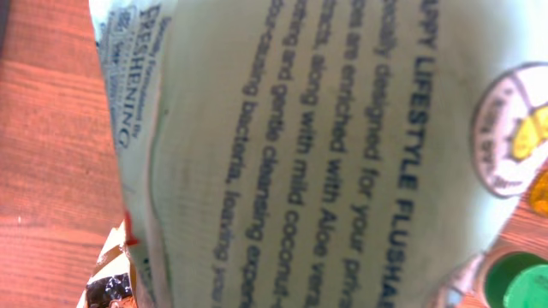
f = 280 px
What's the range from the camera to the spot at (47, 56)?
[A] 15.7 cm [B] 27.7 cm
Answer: [B]
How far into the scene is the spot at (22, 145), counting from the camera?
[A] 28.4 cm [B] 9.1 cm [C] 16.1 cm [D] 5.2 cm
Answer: [A]
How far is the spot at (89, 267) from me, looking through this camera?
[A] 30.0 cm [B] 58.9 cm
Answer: [A]
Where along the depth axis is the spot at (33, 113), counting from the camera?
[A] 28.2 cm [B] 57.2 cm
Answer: [A]
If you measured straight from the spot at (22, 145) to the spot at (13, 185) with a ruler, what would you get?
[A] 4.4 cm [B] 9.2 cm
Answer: [A]
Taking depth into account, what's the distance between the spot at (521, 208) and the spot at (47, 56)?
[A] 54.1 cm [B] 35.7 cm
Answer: [A]
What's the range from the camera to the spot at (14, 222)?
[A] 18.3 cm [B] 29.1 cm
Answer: [B]
